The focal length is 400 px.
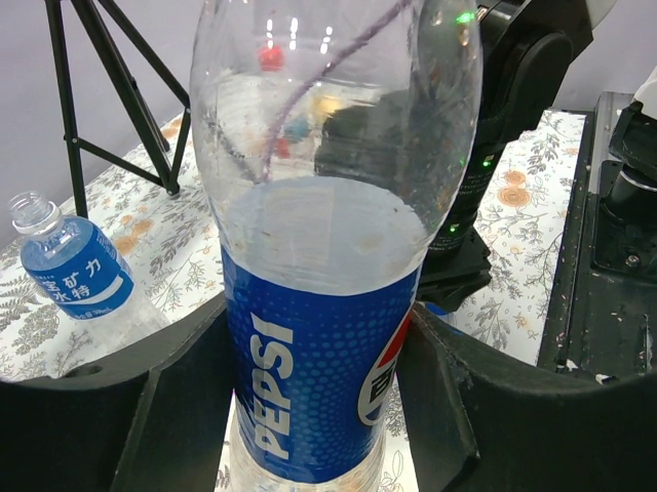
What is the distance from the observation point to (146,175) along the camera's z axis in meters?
0.575

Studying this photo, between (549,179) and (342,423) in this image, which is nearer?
(342,423)

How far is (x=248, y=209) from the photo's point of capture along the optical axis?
7.9 cm

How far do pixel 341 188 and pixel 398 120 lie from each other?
0.61 inches

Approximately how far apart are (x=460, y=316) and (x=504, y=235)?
133 mm

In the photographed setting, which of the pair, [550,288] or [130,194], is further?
[130,194]

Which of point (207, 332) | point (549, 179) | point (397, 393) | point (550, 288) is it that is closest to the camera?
point (207, 332)

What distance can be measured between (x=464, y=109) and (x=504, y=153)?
0.571m

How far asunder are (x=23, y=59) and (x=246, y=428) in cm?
67.3

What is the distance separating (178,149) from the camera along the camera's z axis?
53.0 cm

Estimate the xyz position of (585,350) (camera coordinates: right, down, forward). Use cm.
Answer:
(25.1, 9.5, 37.7)

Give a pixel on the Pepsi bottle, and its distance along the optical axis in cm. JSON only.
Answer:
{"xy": [309, 257], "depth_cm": 8.1}

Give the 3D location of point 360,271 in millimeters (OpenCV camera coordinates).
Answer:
(8, 4, 83)

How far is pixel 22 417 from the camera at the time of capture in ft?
0.147

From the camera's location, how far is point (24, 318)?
48.9 centimetres

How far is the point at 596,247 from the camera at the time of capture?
1.462 ft

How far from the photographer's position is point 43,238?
303 mm

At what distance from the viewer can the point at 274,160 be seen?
73 mm
